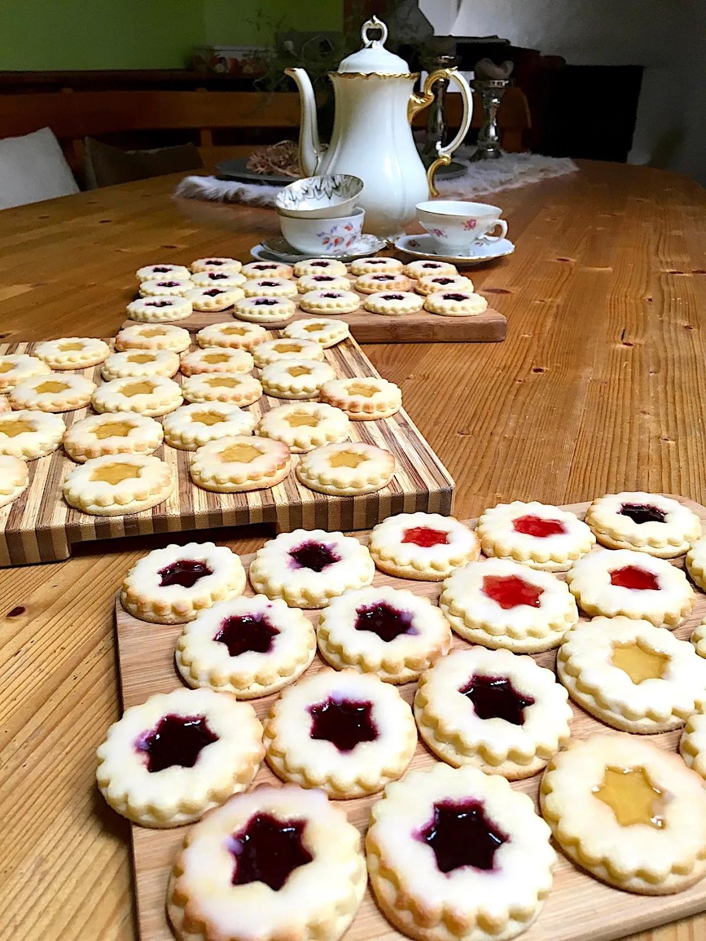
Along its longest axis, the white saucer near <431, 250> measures 0.14 m.
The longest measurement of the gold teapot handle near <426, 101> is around 0.15 m.
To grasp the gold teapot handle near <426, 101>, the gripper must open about 0.08 m.
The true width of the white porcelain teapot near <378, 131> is 0.21 m.
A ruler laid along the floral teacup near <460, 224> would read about 0.10 m.
